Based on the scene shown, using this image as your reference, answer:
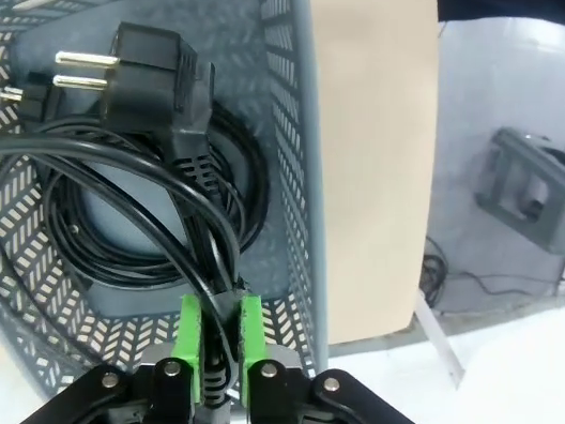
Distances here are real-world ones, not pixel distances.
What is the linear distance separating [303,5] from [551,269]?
201.8 cm

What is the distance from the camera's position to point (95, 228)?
0.313m

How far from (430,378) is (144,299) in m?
1.454

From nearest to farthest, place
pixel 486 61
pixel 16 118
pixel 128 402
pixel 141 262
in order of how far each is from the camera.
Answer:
pixel 128 402
pixel 16 118
pixel 141 262
pixel 486 61

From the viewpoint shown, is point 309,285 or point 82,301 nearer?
point 309,285

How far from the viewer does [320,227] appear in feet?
0.651

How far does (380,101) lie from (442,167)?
44.24 inches

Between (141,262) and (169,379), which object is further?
(141,262)

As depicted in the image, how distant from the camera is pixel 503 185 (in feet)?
4.272

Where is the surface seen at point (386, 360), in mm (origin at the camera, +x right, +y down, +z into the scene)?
(445, 626, 1533)

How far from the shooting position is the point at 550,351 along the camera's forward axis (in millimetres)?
493

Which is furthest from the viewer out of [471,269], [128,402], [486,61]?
[471,269]

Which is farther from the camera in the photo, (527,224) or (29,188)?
(527,224)

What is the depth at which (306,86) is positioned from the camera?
0.165 m

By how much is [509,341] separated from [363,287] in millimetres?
268

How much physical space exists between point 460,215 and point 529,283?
0.661 metres

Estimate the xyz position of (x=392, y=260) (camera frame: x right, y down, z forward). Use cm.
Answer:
(10.7, 4.7, 36.9)

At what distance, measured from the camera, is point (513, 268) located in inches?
61.55

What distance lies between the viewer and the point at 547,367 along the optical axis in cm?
51.2

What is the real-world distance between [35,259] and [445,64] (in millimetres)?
1245

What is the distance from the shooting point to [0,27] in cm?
18.5

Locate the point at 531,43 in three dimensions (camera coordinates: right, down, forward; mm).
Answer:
(897, -607, 1106)

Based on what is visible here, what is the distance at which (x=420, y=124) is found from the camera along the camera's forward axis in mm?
308
